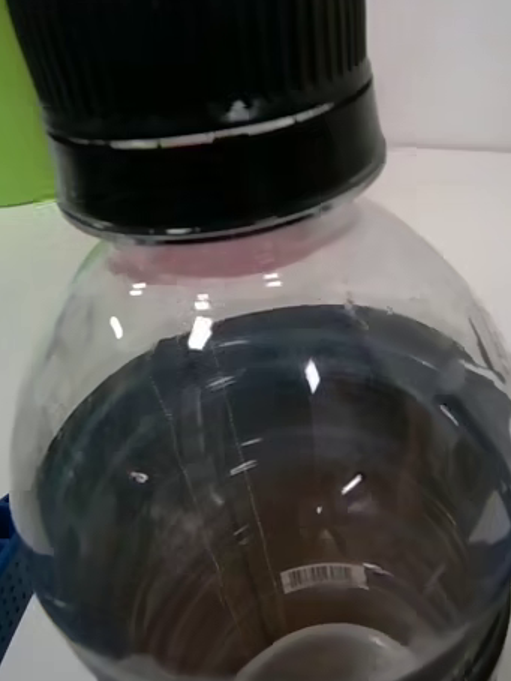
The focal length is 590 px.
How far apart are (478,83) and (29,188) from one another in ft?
1.21

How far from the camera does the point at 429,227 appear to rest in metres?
0.37

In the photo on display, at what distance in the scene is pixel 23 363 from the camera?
1.036 ft

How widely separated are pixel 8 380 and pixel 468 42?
1.268 ft

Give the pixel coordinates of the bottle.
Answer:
[273,420]

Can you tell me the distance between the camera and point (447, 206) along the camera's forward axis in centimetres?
38.9

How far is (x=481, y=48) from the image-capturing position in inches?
16.26

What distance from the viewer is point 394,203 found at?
0.40m

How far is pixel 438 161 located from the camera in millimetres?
453

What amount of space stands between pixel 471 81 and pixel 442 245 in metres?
0.17

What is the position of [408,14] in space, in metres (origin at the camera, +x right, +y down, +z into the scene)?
(0.114, -0.245, 0.419)

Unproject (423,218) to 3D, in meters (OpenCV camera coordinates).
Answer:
(0.111, -0.081, 0.380)

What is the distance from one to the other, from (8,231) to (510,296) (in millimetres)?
363

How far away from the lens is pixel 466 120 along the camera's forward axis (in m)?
0.45

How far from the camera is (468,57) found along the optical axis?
0.42 m
